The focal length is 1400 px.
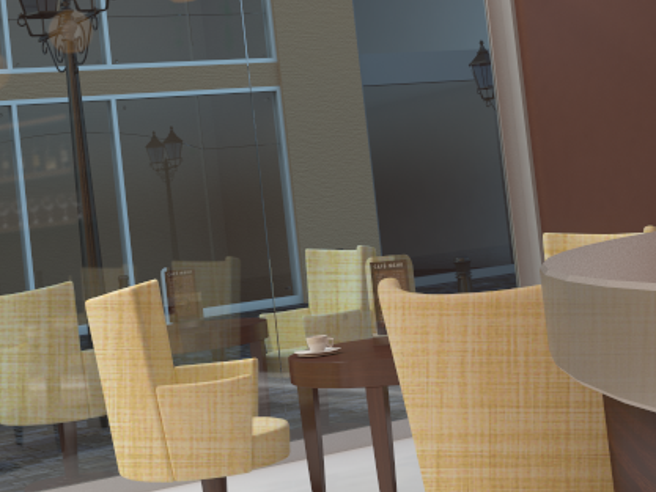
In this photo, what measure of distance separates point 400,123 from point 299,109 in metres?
0.62

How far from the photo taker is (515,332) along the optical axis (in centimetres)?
297

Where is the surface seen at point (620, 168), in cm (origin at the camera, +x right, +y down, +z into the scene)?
(150, -40, 716)

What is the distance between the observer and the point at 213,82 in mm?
6855

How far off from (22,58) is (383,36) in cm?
200

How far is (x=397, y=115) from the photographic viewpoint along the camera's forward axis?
740 cm

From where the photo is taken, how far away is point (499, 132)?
7.75m

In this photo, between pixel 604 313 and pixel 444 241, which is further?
pixel 444 241

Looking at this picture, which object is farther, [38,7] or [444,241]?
[444,241]

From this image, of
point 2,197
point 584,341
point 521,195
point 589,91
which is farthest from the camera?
point 521,195

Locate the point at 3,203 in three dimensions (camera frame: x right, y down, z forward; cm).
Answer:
(-147, -19, 629)

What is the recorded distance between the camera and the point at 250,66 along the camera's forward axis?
22.9 feet

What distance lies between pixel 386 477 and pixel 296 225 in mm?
2411

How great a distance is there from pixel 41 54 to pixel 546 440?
4074mm

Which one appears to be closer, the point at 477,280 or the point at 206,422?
the point at 206,422

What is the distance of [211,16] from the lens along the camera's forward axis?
6.87 metres

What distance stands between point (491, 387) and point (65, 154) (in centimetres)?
384

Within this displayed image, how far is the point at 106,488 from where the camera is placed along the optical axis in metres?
6.49

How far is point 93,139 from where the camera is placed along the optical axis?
6525 millimetres

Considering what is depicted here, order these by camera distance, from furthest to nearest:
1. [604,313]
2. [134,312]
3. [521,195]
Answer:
[521,195] → [134,312] → [604,313]

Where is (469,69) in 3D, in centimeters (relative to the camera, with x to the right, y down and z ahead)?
(78, -97, 766)

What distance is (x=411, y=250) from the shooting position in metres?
7.42

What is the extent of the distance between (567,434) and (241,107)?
421 centimetres
